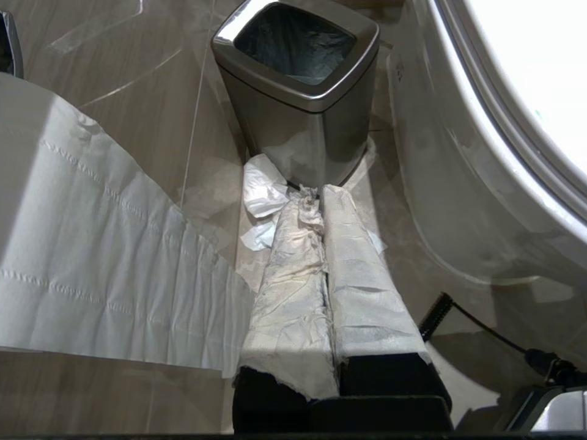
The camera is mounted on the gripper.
In this picture, how far from the camera is the toilet paper roll at pixel [9, 214]?

approximately 0.137 m

In this picture, how far from the camera is the spot at [25, 418]?

approximately 0.249 m

In this picture, how far from the camera is the spot at [369, 198]?

approximately 0.793 m

In this picture, how far from the camera is the spot at [491, 255]?

approximately 0.562 m

